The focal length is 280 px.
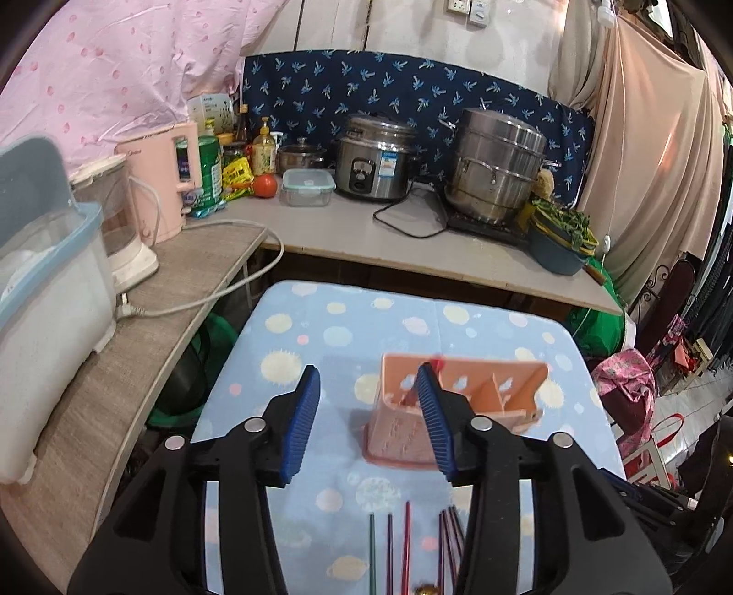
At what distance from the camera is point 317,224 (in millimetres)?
681

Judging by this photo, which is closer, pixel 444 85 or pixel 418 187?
pixel 444 85

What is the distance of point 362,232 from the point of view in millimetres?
679

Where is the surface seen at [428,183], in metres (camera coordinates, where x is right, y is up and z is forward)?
(0.254, 0.476, 1.098)

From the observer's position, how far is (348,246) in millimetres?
618

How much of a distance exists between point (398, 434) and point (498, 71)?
4.270 feet

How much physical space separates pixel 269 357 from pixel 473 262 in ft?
1.669

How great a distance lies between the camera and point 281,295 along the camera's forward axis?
0.524m

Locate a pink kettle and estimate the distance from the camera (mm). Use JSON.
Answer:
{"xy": [163, 179], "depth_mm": 430}

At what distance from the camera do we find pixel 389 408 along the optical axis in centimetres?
21.8

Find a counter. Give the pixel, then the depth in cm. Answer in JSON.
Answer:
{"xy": [367, 234], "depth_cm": 67.8}

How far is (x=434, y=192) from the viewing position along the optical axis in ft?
3.523

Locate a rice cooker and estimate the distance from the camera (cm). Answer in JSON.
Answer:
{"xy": [374, 163], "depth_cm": 74.5}

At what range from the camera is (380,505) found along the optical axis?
25.9 cm

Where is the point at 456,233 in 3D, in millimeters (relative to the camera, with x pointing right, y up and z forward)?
(258, 183, 771)

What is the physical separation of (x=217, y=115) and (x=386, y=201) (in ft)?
2.347

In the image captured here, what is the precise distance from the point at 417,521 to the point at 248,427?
0.964 feet

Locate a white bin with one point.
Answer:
(41, 284)

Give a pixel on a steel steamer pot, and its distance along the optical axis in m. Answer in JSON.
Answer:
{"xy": [495, 170], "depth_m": 0.641}

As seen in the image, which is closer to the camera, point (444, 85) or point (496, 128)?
point (496, 128)

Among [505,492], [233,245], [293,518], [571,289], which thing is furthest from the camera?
[571,289]

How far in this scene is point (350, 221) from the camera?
72.0cm
